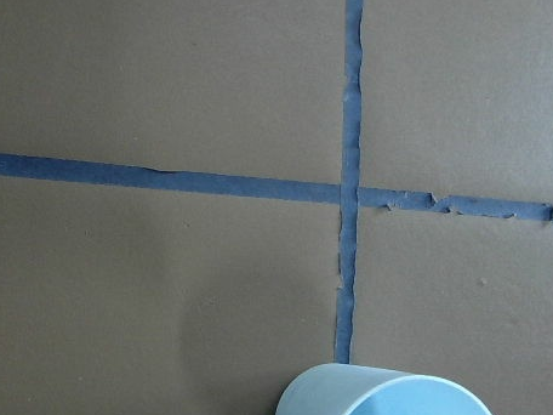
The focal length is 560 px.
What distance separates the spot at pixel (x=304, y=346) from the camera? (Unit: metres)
The depth is 0.279 metres.

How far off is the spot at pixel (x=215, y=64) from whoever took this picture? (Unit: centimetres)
Roughly 27.7 centimetres from the viewpoint.

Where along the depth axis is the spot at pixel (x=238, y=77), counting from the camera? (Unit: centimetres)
The camera is 28.0 centimetres from the spot at pixel (x=238, y=77).

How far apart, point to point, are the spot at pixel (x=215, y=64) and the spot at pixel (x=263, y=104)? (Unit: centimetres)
It's about 3.1 centimetres.

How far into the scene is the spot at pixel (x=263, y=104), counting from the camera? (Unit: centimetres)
Looks like 28.3 centimetres.

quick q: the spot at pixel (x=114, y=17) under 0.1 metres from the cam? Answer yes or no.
No

